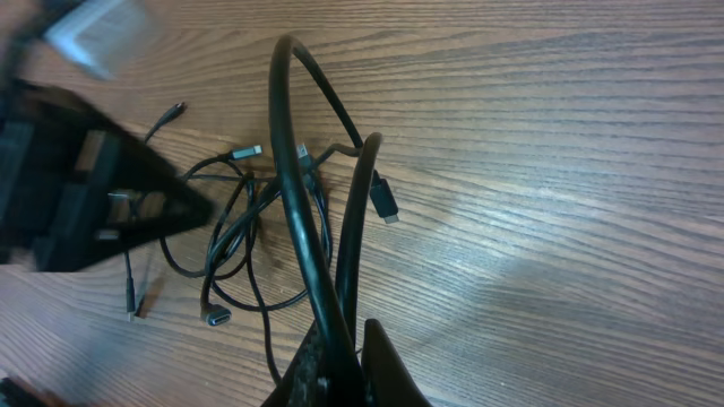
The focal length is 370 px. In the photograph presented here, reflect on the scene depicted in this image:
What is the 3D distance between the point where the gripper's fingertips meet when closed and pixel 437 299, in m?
0.202

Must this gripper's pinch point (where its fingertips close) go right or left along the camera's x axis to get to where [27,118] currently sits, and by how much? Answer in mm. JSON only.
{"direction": "left", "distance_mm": 143}

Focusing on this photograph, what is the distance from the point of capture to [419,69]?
0.313 metres

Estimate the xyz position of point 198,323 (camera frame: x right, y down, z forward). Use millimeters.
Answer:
(-164, 125, 373)

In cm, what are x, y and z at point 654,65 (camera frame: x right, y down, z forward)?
(20.0, -9.3, 24.6)

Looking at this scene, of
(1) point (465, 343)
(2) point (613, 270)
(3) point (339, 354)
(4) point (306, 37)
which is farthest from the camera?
(4) point (306, 37)

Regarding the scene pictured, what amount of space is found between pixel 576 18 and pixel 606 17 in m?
0.019

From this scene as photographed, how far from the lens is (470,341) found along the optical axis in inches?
10.61

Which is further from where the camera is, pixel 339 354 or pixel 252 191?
pixel 252 191

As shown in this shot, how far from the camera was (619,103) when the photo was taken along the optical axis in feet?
0.824

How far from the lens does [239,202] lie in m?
0.372

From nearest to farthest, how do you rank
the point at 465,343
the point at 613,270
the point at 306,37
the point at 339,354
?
the point at 339,354
the point at 613,270
the point at 465,343
the point at 306,37

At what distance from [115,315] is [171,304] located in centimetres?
9.1

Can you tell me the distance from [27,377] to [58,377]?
6.4 centimetres

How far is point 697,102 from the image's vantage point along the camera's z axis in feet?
0.768

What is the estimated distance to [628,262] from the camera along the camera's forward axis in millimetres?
237

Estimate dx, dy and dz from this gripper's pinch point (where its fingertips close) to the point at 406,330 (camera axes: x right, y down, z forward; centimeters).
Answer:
(3.8, 6.7, 19.4)

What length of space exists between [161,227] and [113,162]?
4.6cm

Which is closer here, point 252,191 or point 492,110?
point 492,110

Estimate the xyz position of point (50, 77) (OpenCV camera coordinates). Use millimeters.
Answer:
(-465, -187, 548)

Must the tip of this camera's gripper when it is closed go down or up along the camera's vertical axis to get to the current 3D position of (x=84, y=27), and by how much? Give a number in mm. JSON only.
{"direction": "up", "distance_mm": 111}

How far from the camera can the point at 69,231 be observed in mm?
158

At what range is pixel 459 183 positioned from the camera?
287 millimetres

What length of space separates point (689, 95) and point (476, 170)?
14.0 centimetres

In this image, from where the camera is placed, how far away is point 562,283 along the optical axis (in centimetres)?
25.1

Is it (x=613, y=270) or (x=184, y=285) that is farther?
(x=184, y=285)

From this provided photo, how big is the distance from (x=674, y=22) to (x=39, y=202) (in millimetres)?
380
